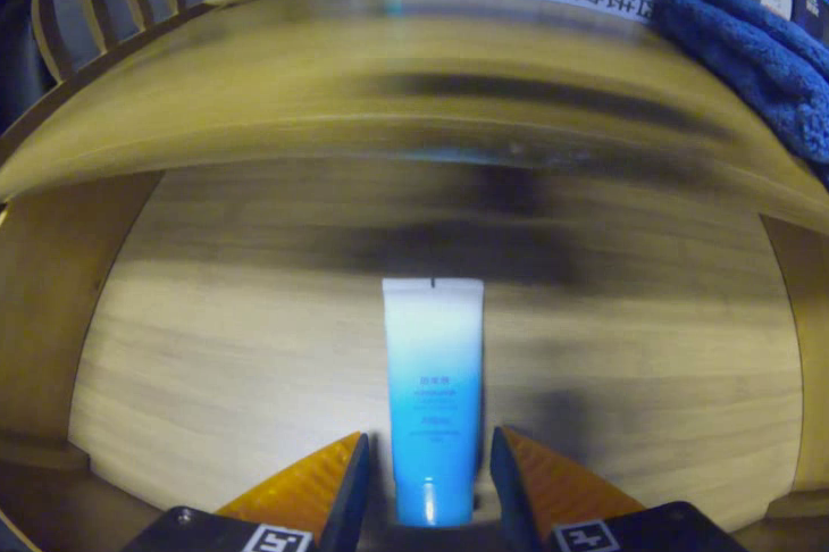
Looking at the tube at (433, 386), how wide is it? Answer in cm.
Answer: 3.8 cm
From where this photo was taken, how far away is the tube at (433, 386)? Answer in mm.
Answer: 144 mm
